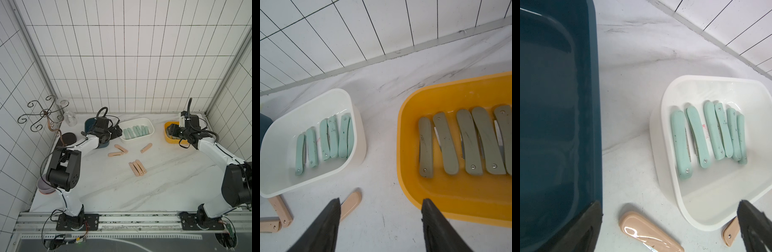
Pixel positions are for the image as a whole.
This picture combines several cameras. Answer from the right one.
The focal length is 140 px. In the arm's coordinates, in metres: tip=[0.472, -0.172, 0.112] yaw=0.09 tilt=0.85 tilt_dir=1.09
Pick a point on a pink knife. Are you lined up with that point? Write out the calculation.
Pink knife: at (648, 233)
Where the gripper would land, going straight down: (626, 186)
Error right in the image ≈ 0.026 m
Error up in the image ≈ -0.051 m
Image right, in the arm's axes = (cos(yaw), sin(yaw)) = (cos(0.09), sin(0.09)) = (0.996, 0.090)
Image up, in the arm's axes = (-sin(yaw), cos(yaw)) = (-0.090, 0.996)
Move = error right · image right + error up · image up = 0.026 · (0.996, 0.090) + (-0.051) · (-0.090, 0.996) = (0.030, -0.048) m
Target = tip + move = (0.472, -0.172) + (0.030, -0.048) = (0.502, -0.220) m
Length of the move = √(0.030² + (-0.048)²) = 0.057 m
Lined up (within 0.02 m)? 0.057 ≥ 0.02, so no
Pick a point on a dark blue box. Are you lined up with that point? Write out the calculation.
Dark blue box: at (522, 109)
Where the gripper would land, going straight down: (626, 186)
Error right in the image ≈ -0.102 m
Error up in the image ≈ 0.072 m
Image right, in the arm's axes = (cos(yaw), sin(yaw)) = (cos(0.09), sin(0.09)) = (0.996, 0.090)
Image up, in the arm's axes = (-sin(yaw), cos(yaw)) = (-0.090, 0.996)
Move = error right · image right + error up · image up = -0.102 · (0.996, 0.090) + 0.072 · (-0.090, 0.996) = (-0.108, 0.063) m
Target = tip + move = (0.472, -0.172) + (-0.108, 0.063) = (0.364, -0.109) m
Length of the move = √((-0.108)² + 0.063²) = 0.125 m
Lined up (within 0.02 m)? 0.125 ≥ 0.02, so no
